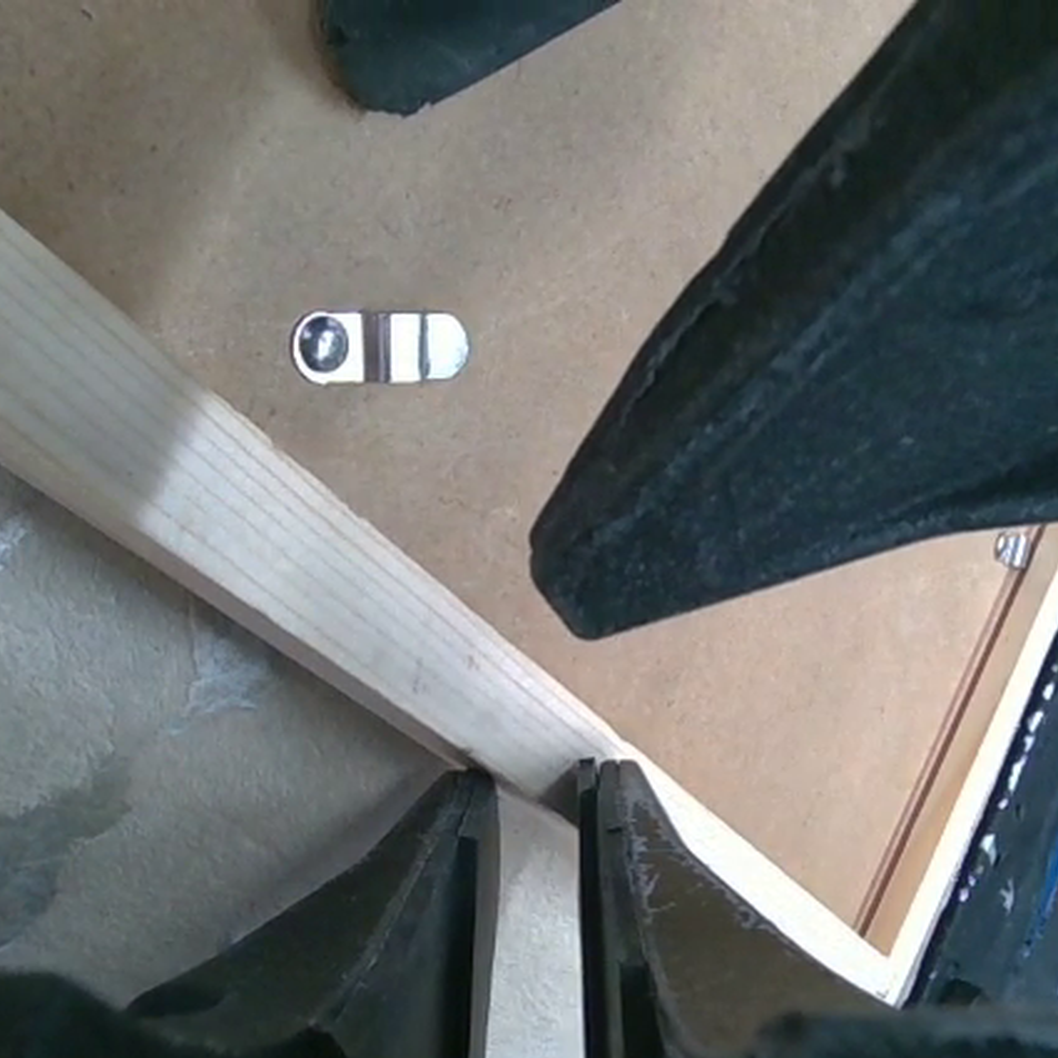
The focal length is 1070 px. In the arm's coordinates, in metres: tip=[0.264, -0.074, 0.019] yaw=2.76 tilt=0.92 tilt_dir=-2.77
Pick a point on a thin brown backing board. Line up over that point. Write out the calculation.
Thin brown backing board: pixel (250, 205)
Going straight down, the gripper lands at: (542, 788)
Offset right in the picture ≈ -0.037 m
Offset up in the picture ≈ 0.073 m
Picture right, in the arm's axes = (cos(yaw), sin(yaw)) = (cos(2.76), sin(2.76)) = (-0.928, 0.372)
Picture up, in the arm's axes = (-sin(yaw), cos(yaw)) = (-0.372, -0.928)
Move = offset right * picture right + offset up * picture up = -0.037 * (-0.928, 0.372) + 0.073 * (-0.372, -0.928) = (0.007, -0.082) m
Target = tip + move = (0.264, -0.074) + (0.007, -0.082) = (0.271, -0.156) m
Length of the move = sqrt(0.007^2 + (-0.082)^2) = 0.082 m
Lined up before moving (within 0.02 m)? 0.082 >= 0.02, so no
